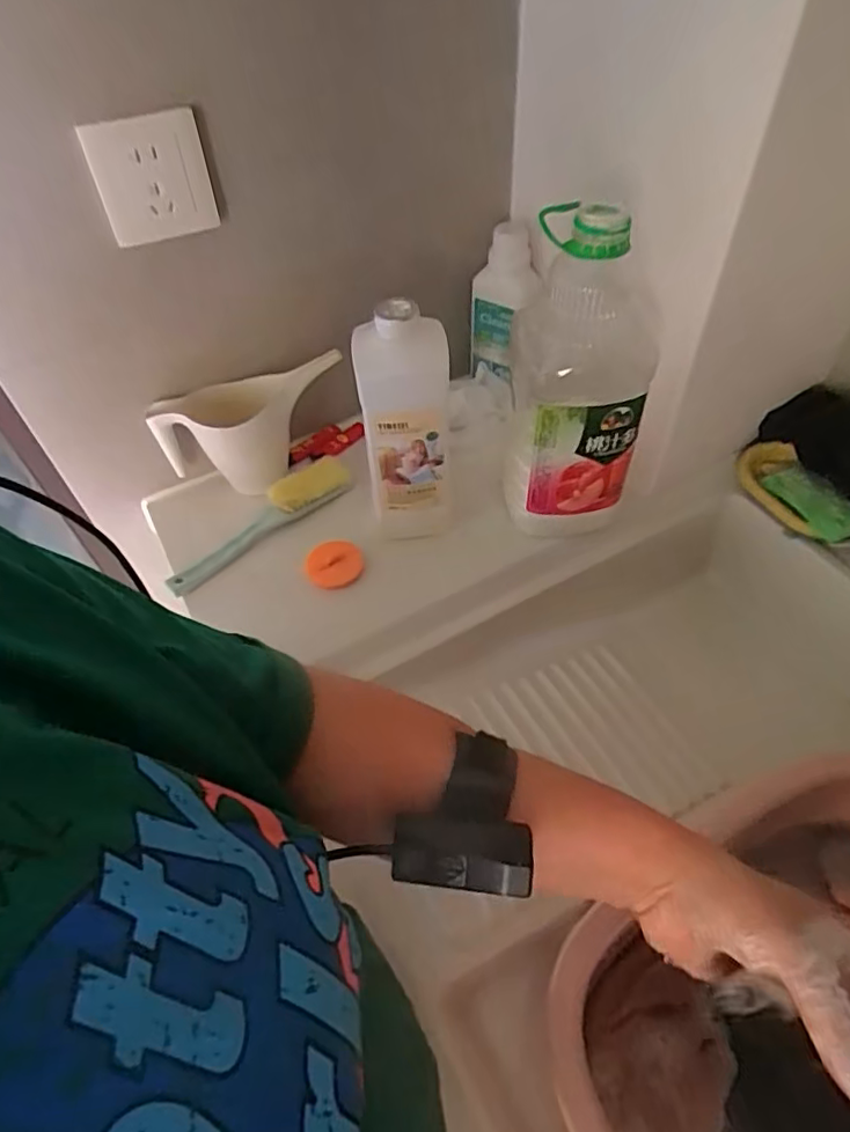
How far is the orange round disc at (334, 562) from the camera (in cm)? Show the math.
Endpoints: (304, 565), (364, 565)
Real span ≈ 5.9 cm
Span in pixels = 364 - 304 = 60 px
Focal length ≈ 640 px
Distance = focal length * real span / span in pixels = 640 * 5.9 / 60 = 62.9 cm
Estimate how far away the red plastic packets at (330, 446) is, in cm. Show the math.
Endpoints: (289, 451), (364, 433)
Real span ≈ 8.9 cm
Span in pixels = sqrt((364 - 289)^2 + (451 - 433)^2) = 77 px
Distance = focal length * real span / span in pixels = 640 * 8.9 / 77 = 74.0 cm
